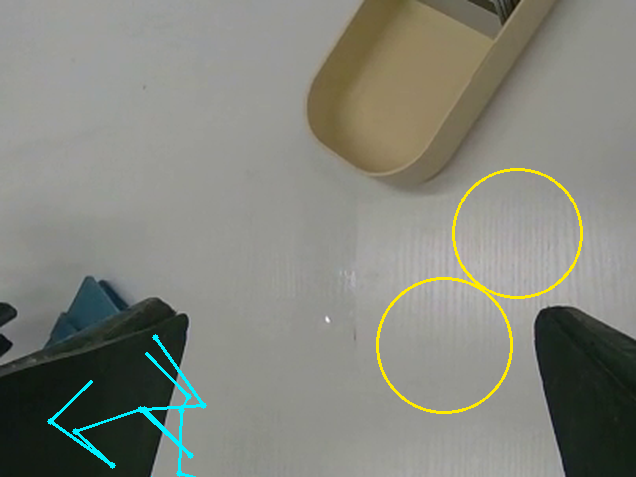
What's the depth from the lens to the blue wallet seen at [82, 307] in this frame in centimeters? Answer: 54.2cm
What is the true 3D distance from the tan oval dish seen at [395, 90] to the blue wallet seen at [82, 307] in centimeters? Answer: 32.4cm
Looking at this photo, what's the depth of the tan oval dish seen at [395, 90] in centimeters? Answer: 41.9cm
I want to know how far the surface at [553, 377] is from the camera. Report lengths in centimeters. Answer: 13.2cm
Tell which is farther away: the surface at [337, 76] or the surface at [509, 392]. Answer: The surface at [337, 76]
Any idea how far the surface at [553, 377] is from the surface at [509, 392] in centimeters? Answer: 23.6cm
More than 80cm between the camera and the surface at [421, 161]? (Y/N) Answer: N
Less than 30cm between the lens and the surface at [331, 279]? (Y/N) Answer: N
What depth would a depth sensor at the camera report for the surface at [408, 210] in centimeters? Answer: 40.4cm
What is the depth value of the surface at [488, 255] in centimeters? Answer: 37.1cm
